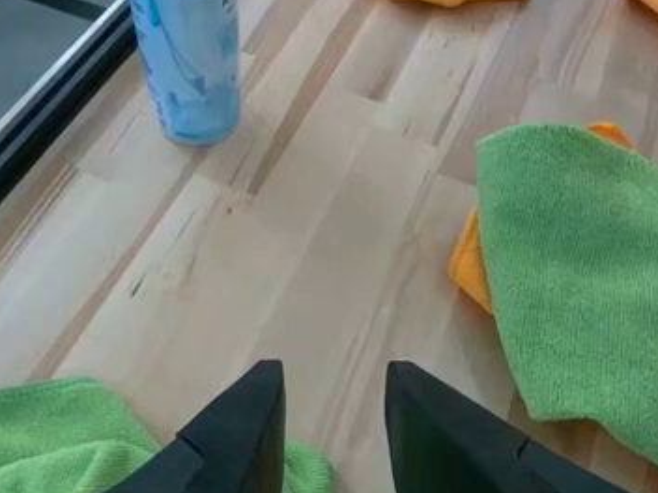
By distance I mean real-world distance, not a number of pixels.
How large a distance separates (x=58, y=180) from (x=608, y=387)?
33.0 cm

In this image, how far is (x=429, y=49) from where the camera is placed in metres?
0.468

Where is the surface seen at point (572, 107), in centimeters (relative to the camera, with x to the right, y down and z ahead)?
(17.0, -9.7, 44.4)

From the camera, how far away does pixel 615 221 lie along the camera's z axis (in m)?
0.313

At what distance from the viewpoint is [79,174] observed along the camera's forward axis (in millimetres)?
380

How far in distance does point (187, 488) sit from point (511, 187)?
28.5 cm

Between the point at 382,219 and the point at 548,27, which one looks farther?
the point at 548,27

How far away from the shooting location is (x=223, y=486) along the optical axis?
60mm

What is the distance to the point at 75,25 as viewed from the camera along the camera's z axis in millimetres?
1756

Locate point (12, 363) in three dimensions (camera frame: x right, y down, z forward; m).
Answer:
(-0.169, 0.062, 0.307)

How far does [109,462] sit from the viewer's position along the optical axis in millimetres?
254

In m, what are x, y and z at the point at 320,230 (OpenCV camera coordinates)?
(-0.006, -0.009, 0.369)

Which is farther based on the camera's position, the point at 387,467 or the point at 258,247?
the point at 258,247

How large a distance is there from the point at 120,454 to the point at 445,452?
0.222 metres

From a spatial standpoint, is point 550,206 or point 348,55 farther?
point 348,55

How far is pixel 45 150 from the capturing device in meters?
0.388

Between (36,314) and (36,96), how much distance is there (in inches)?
6.35

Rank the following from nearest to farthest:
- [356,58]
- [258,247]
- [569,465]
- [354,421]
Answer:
[569,465] < [354,421] < [258,247] < [356,58]

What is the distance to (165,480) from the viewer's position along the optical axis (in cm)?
6.1

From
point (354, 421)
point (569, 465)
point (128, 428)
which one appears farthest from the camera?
point (354, 421)

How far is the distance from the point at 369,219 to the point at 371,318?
68 millimetres

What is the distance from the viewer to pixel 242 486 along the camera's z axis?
0.199ft

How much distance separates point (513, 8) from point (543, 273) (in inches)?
11.14
